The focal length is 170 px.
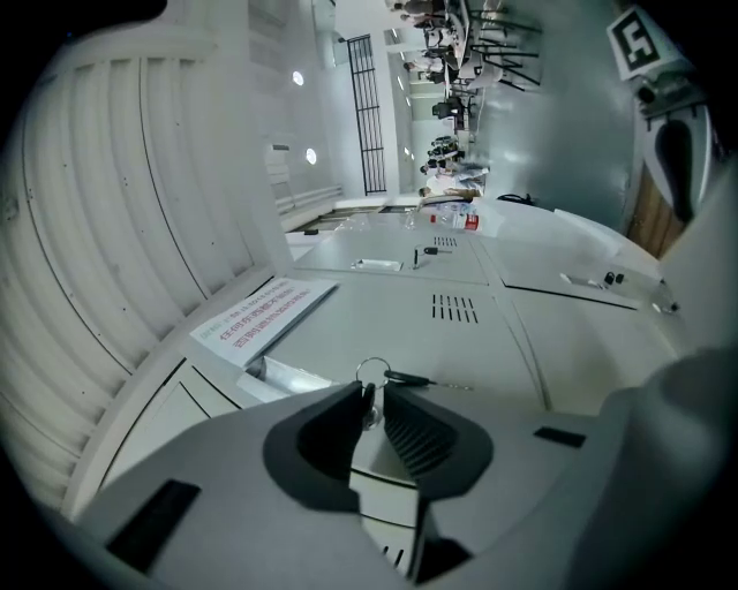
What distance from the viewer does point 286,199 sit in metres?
3.932

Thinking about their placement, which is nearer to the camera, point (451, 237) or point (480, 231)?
point (451, 237)

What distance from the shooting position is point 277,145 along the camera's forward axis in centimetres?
325.1

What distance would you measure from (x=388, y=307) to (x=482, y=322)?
0.136 metres

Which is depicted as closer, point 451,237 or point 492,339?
point 492,339

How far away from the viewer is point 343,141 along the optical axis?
4.757 metres

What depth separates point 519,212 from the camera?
54.6cm

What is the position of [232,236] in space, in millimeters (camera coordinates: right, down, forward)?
(-1086, -463, 1133)

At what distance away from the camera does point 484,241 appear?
43.7 centimetres

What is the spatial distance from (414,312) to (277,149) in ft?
17.524

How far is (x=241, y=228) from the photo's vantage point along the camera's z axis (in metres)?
1.171

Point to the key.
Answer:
(367,401)

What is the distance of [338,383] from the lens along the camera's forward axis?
0.170 m

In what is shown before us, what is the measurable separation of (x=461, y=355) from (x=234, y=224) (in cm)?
163.6

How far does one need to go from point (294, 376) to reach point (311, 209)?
17.410 feet

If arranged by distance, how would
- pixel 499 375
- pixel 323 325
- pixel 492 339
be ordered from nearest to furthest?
pixel 499 375 → pixel 492 339 → pixel 323 325

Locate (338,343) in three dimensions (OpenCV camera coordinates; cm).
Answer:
(-3.9, 6.2, 21.3)

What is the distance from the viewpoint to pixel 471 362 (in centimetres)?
16.8
